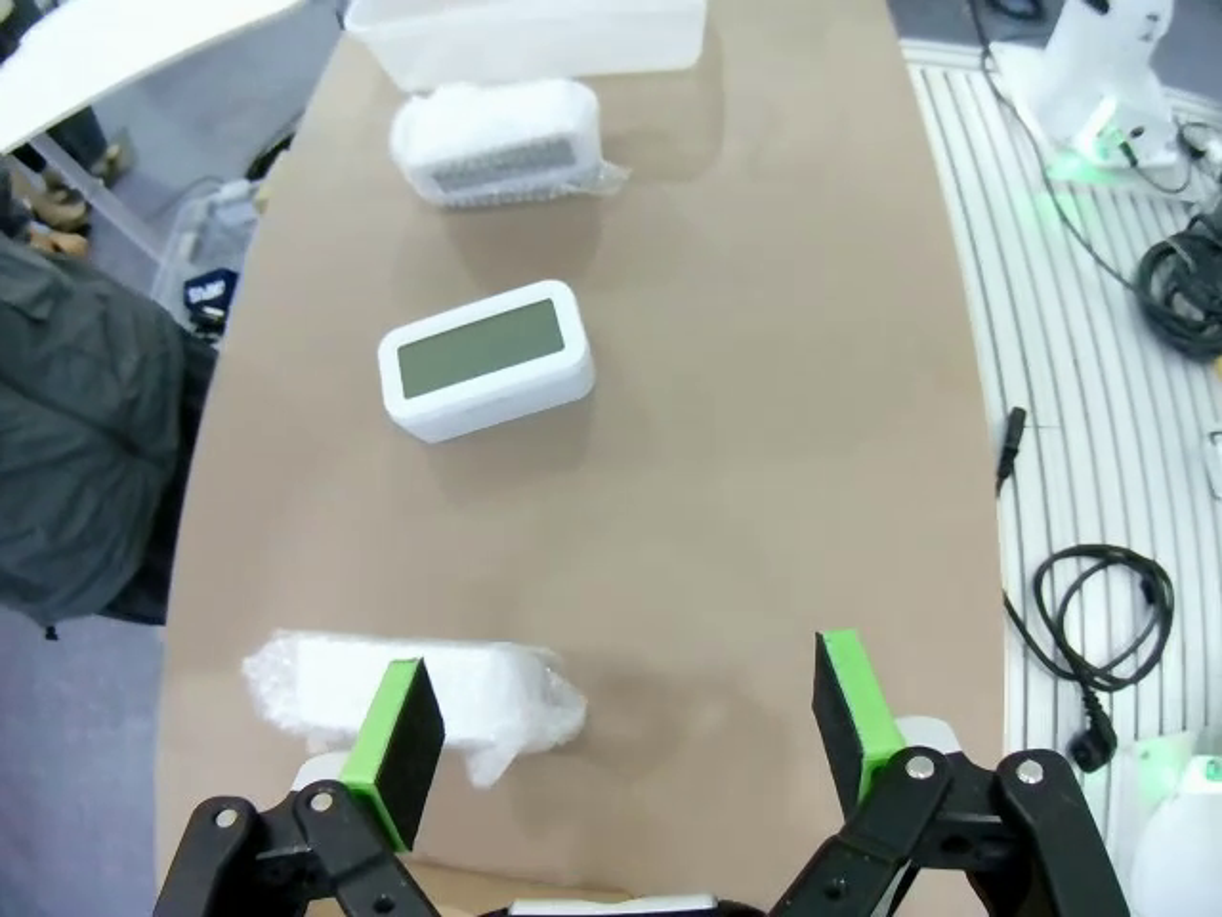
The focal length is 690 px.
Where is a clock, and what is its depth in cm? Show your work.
Location: (487, 362)
Opposite edges: (383, 393), (585, 332)
Apparent span = sqrt((585 - 383)^2 + (393 - 332)^2) = 211 px
Actual span ≈ 13.8 cm
Distance from the camera = focal length * actual span / apparent span = 690 * 13.8 / 211 = 45.1 cm
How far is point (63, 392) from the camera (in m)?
0.47
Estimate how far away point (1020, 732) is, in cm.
47.2
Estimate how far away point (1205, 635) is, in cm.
46.4
